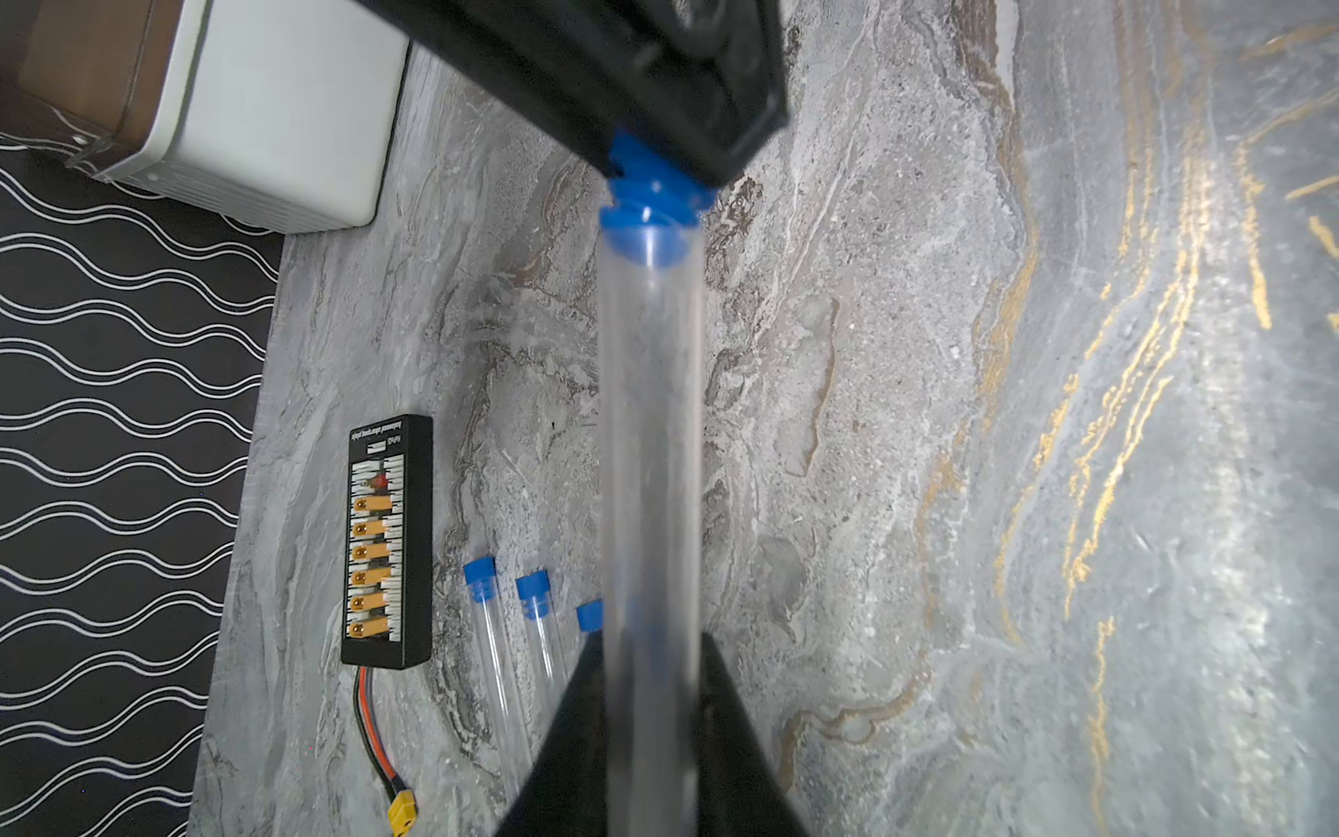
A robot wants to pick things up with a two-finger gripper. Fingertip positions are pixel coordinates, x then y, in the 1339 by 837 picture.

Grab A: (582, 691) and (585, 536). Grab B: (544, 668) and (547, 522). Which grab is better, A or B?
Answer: B

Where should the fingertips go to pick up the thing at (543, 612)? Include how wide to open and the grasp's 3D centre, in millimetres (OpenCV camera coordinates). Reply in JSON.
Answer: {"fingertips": [[527, 567], [560, 619]], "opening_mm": 32, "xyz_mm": [-61, 96, 244]}

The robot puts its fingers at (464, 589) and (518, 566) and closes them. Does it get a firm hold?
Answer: Yes

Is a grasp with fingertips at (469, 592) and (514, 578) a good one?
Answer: Yes

